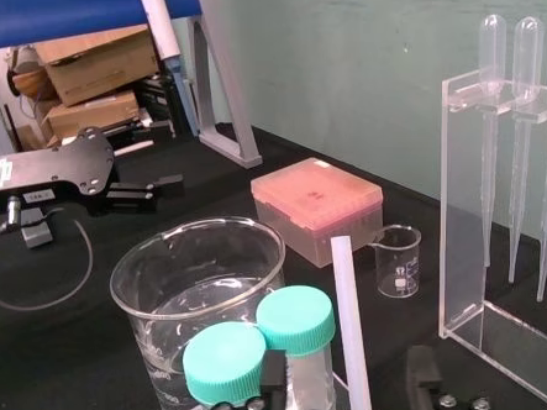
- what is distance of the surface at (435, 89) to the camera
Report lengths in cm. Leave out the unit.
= 80.9
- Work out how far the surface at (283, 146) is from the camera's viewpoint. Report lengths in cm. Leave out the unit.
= 74.1
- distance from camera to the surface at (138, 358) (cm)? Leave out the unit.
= 38.2
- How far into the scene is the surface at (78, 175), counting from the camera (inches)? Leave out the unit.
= 15.8
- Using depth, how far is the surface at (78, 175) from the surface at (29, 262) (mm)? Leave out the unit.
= 196
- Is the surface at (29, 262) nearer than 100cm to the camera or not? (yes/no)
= yes
